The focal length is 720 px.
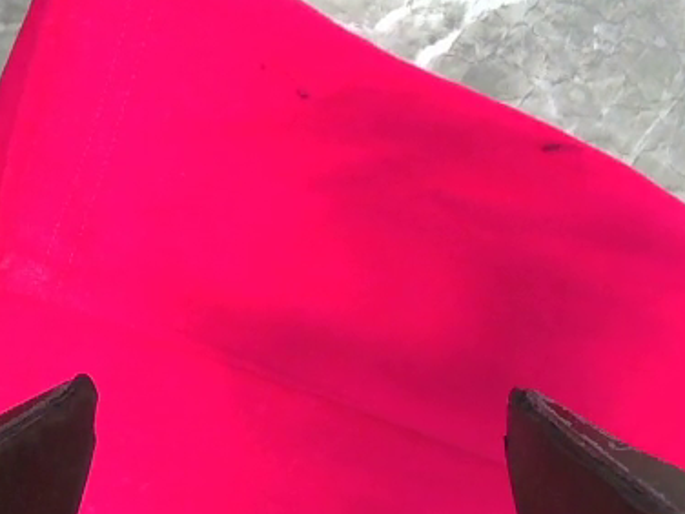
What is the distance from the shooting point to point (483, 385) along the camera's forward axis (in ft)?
0.760

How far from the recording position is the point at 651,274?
231 mm

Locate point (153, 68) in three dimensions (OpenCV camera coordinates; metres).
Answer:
(-0.055, -0.054, 0.210)

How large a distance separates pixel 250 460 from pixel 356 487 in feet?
0.120

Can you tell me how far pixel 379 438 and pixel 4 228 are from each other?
13.4 centimetres

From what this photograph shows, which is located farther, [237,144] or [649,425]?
[649,425]

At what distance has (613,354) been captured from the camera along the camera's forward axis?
0.233 metres

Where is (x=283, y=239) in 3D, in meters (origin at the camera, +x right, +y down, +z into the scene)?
(-0.018, -0.005, 0.220)

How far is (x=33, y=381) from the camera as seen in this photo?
0.219 metres

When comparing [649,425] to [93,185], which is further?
[649,425]

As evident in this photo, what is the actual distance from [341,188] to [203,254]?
0.153 feet

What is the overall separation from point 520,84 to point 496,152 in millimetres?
23

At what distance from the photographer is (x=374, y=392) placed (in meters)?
0.229

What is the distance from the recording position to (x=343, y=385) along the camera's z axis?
0.748 ft

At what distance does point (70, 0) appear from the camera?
0.205 m

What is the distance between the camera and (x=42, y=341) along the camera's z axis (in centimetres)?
21.8

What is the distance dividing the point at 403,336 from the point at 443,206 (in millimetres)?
43

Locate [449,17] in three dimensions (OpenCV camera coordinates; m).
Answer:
(0.032, -0.072, 0.221)

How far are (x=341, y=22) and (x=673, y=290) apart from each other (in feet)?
0.442

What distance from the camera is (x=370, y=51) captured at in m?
0.216
